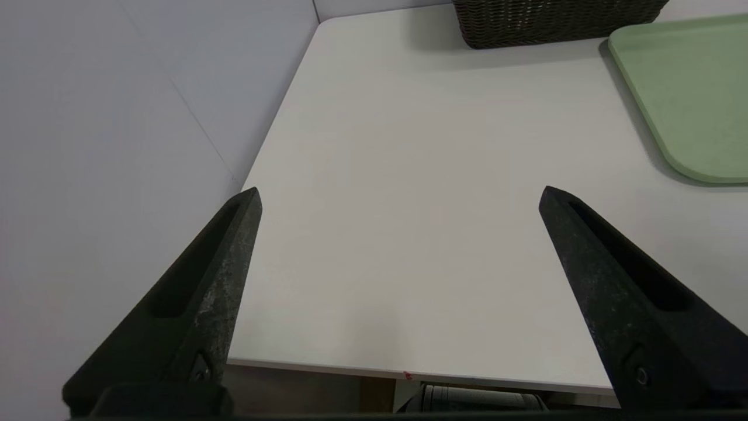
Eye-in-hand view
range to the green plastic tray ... 40 centimeters
